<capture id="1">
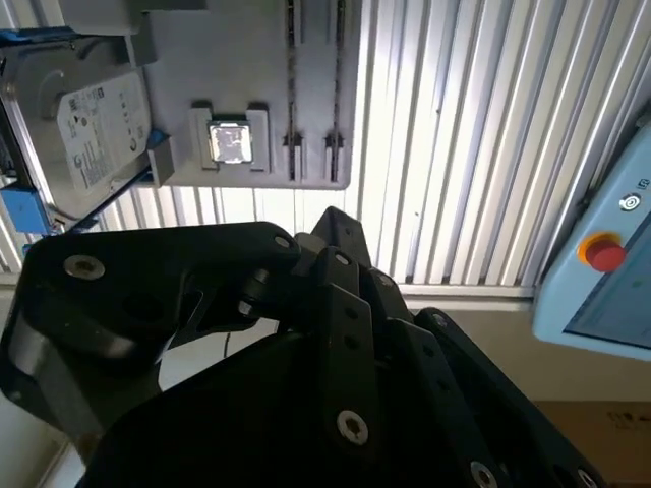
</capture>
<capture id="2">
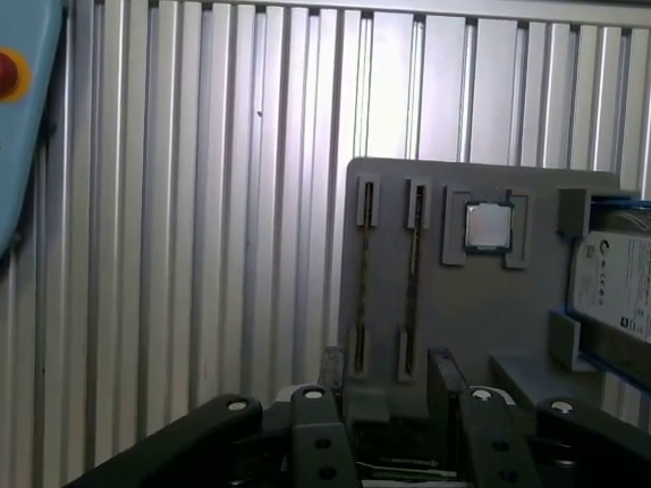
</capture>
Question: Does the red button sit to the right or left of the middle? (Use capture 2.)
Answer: left

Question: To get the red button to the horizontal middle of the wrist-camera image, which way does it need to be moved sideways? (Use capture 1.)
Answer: left

